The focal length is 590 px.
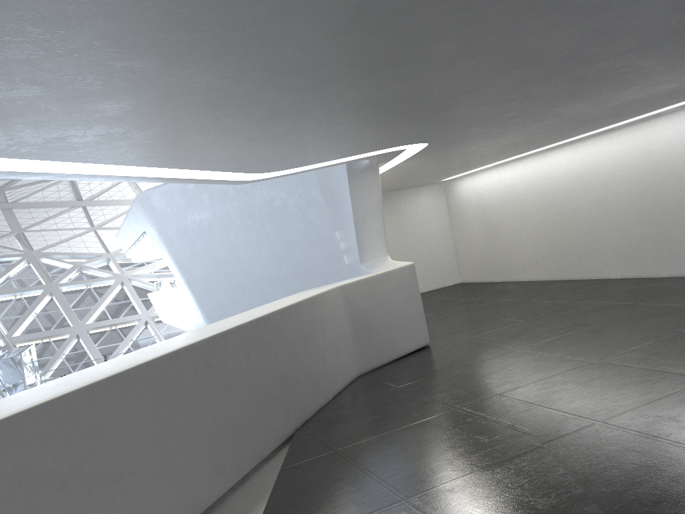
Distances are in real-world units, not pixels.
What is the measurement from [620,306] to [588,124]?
13.2ft

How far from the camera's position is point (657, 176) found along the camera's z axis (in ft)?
46.4

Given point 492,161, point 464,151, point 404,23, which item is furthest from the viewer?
point 492,161

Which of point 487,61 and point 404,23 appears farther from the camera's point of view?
point 487,61

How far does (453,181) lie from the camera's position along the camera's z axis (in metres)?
21.6

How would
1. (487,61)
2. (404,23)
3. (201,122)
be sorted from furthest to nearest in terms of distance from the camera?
(487,61)
(201,122)
(404,23)

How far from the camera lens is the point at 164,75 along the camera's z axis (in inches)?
165

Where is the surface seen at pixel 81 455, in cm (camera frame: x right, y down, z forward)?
(-212, 162, 483)

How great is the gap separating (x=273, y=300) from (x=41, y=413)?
45.6ft

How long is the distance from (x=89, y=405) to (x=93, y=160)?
2.58 metres

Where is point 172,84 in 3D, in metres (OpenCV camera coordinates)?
(-1.26, -1.28, 4.42)

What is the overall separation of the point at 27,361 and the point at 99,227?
16099mm

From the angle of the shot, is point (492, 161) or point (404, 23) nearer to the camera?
point (404, 23)

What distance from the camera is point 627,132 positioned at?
14.7 meters

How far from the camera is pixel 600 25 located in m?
5.54

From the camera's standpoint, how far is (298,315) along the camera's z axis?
888 cm

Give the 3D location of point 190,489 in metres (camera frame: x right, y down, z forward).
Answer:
(-1.53, 2.34, 5.97)

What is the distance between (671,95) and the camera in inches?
432

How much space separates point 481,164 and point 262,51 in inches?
567

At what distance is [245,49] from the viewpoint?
407 centimetres

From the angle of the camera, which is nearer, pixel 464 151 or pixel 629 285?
pixel 464 151

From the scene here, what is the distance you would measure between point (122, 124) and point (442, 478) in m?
4.39

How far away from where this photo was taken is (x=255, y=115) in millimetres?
5860
